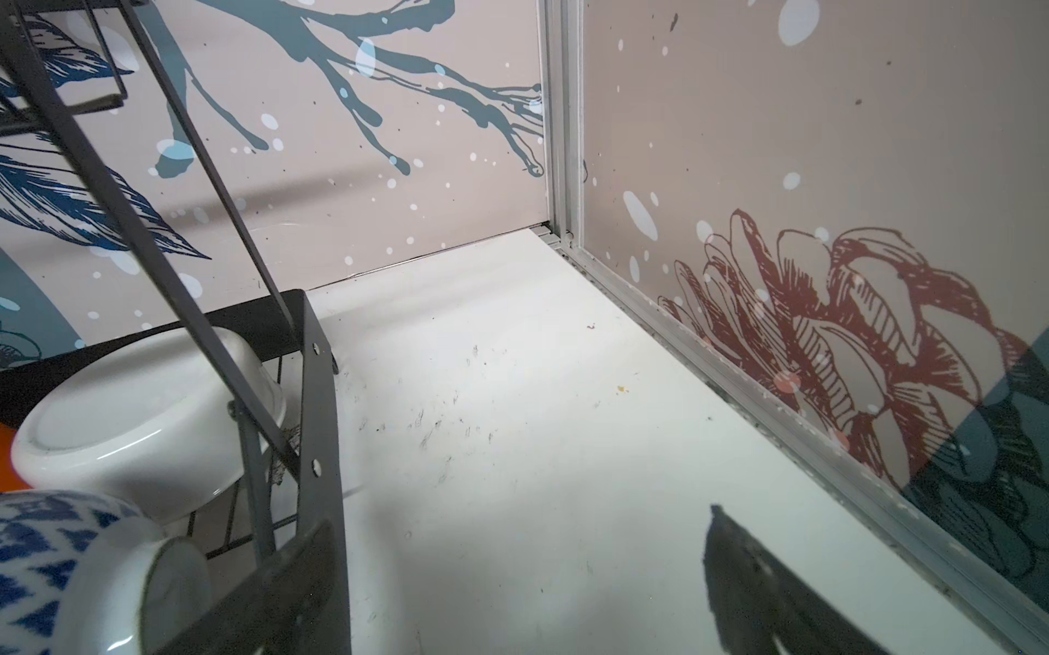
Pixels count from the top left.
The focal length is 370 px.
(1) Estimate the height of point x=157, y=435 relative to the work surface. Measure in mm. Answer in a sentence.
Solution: Measured up from the work surface, point x=157, y=435 is at 75 millimeters.
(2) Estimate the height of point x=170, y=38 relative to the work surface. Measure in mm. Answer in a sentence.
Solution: Measured up from the work surface, point x=170, y=38 is at 224 millimeters.
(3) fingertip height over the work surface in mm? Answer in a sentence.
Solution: The fingertips are 106 millimeters off the work surface.
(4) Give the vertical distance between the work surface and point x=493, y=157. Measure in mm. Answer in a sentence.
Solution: Relative to the work surface, the height of point x=493, y=157 is 81 millimeters.
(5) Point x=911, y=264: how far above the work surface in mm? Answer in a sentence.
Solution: Relative to the work surface, the height of point x=911, y=264 is 88 millimeters.
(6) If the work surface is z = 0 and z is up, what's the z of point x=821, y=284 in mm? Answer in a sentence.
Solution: Measured up from the work surface, point x=821, y=284 is at 57 millimeters.
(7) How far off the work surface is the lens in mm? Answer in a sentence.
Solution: The camera is 202 millimeters above the work surface.
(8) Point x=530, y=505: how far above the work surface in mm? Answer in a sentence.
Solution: Measured up from the work surface, point x=530, y=505 is at 0 millimeters.
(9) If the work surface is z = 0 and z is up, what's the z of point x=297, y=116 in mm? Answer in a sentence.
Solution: Point x=297, y=116 is 155 millimeters above the work surface.
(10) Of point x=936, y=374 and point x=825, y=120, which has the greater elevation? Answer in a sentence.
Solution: The one that's higher is point x=825, y=120.
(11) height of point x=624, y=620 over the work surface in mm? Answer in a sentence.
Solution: Relative to the work surface, the height of point x=624, y=620 is 0 millimeters.
